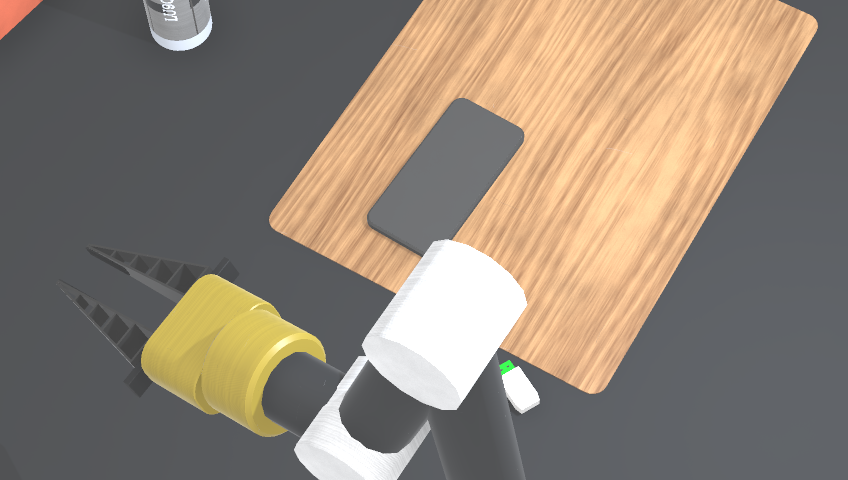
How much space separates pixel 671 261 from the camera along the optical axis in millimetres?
1501

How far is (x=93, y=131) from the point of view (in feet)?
5.144

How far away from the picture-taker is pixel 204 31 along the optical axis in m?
1.601

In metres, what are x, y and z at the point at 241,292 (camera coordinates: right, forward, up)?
(-0.121, 1.251, -0.035)

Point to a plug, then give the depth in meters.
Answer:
(518, 388), 1.442 meters

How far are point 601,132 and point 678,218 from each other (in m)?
0.100

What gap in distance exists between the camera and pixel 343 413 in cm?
114.3

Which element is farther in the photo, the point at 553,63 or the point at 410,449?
the point at 553,63

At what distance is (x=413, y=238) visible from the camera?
1505mm

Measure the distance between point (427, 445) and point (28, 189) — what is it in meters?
0.397

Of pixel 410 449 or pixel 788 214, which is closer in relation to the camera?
pixel 410 449

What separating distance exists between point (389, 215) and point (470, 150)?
0.293 feet

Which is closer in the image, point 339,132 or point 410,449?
point 410,449

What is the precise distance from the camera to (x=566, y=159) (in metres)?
1.548

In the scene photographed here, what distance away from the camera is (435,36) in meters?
1.607

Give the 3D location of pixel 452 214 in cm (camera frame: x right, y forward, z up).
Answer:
(2.3, 151.5, 2.0)

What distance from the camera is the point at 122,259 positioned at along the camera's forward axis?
133.4 centimetres

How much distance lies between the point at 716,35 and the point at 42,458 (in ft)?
2.162
